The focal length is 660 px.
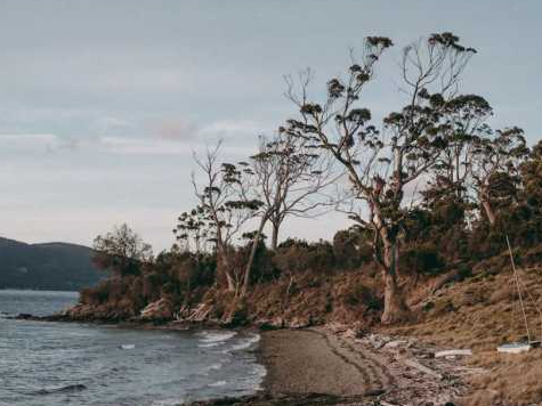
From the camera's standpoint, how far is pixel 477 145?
55010 mm

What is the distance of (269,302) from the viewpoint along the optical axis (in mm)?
61100

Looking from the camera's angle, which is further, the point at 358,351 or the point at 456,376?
the point at 358,351

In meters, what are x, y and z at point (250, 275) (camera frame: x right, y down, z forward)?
(-2.13, 7.48, 68.07)

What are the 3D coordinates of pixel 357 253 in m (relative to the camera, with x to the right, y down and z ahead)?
(8.70, 5.10, 66.39)

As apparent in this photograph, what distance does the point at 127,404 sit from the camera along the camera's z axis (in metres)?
22.7

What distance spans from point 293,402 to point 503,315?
693 inches

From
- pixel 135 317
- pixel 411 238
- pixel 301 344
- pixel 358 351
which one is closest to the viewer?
pixel 358 351

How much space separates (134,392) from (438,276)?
98.7ft

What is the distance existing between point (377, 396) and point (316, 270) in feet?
151

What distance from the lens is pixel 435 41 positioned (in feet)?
127

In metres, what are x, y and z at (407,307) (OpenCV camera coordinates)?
(8.78, 6.70, 42.48)

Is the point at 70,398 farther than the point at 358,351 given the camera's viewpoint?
No

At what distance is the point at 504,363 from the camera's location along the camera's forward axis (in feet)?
73.0

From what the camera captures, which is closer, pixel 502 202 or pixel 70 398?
pixel 70 398

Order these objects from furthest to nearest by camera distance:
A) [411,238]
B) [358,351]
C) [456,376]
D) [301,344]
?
[411,238]
[301,344]
[358,351]
[456,376]

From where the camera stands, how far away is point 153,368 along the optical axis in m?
32.2

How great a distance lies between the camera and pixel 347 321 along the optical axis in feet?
154

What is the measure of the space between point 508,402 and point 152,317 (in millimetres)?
57990

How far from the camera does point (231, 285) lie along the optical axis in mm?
67285

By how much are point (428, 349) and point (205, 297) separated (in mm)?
42899

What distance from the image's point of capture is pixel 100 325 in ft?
230

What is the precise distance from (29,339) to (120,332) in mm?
8693
